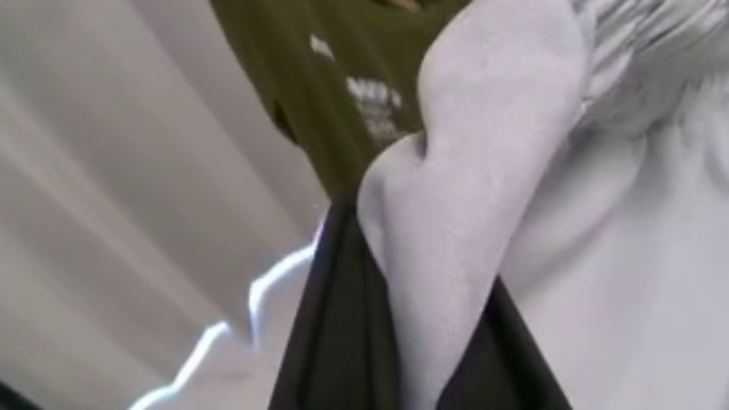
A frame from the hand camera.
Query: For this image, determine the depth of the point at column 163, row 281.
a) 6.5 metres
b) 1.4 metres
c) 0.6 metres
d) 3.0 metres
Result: b
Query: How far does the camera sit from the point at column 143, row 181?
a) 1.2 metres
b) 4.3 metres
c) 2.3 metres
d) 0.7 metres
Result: a
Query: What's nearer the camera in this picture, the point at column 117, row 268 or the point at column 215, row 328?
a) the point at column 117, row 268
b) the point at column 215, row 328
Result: a
